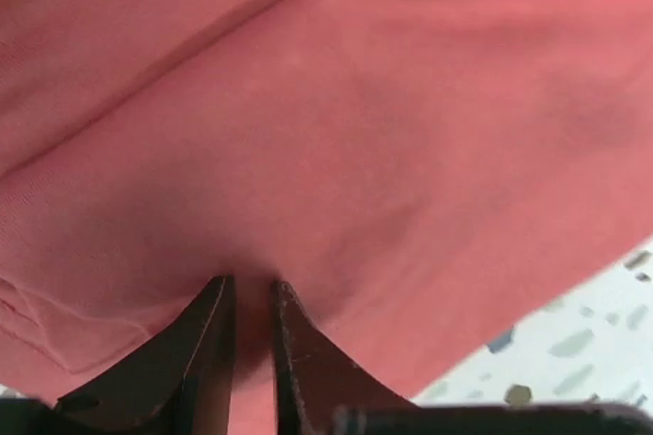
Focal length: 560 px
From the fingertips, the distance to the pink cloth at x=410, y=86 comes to 67 mm.
